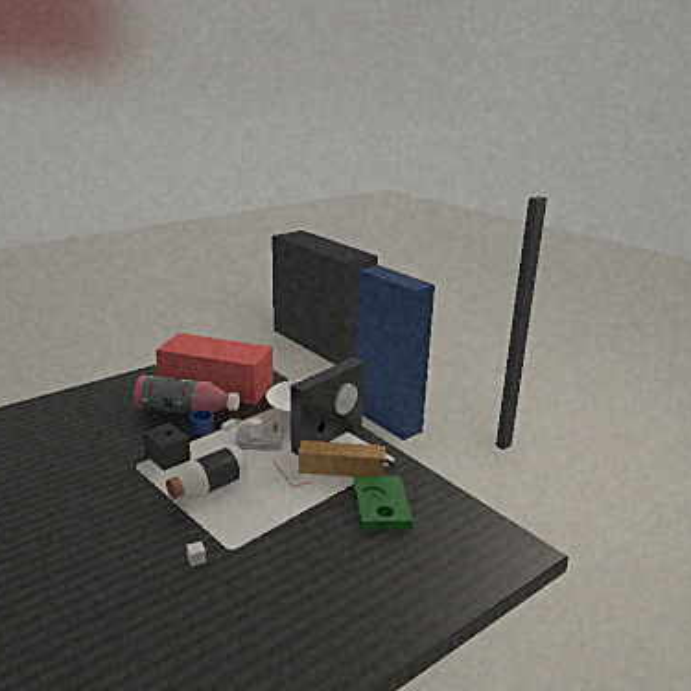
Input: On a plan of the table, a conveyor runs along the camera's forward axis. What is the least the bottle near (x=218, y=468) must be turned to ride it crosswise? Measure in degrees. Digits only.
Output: 43
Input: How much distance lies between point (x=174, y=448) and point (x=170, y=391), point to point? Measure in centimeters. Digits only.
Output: 16
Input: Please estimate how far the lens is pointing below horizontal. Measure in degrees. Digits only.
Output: 24
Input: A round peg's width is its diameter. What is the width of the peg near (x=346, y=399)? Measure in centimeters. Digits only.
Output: 5
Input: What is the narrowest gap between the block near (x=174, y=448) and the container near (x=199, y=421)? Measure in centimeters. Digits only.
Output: 4
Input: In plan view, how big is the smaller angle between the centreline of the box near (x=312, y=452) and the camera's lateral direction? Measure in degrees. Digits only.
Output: 4
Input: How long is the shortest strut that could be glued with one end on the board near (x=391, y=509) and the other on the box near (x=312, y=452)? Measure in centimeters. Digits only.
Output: 1
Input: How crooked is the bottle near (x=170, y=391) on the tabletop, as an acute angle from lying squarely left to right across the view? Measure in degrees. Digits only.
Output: 8
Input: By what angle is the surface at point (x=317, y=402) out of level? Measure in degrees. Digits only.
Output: 90
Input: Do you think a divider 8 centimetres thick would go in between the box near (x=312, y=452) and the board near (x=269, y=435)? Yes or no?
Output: no
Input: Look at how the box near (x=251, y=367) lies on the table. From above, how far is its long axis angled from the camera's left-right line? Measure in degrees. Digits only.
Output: 16
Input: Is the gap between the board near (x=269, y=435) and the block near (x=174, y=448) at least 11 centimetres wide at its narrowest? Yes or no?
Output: no
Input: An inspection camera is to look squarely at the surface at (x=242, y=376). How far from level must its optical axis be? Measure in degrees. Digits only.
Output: 0
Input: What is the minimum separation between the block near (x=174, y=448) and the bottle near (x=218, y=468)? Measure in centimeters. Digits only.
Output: 6
